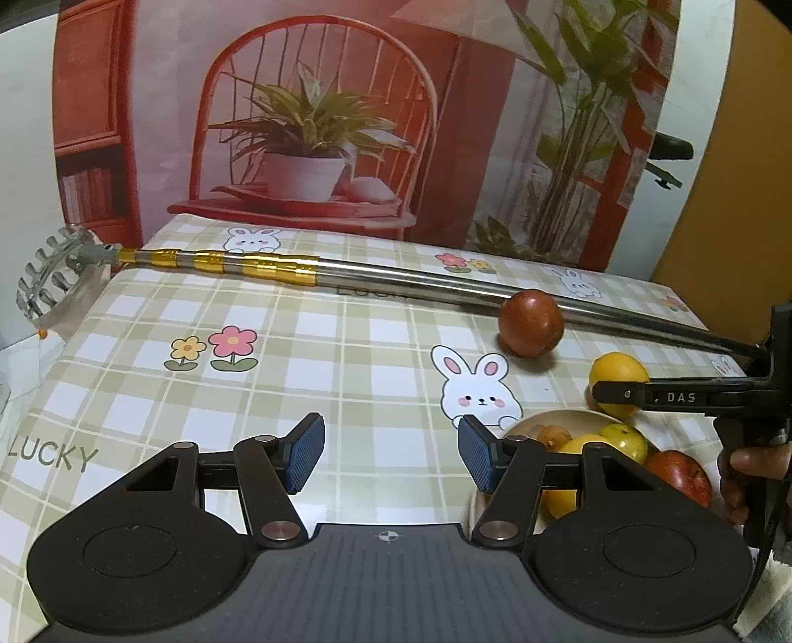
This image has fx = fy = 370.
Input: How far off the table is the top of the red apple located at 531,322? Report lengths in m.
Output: It reaches 0.056 m.
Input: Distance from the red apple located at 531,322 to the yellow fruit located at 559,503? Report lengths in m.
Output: Approximately 0.168 m.
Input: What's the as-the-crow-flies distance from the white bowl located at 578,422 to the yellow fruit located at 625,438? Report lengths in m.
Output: They're about 0.043 m apart.
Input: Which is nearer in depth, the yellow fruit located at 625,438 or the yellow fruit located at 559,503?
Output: The yellow fruit located at 559,503 is in front.
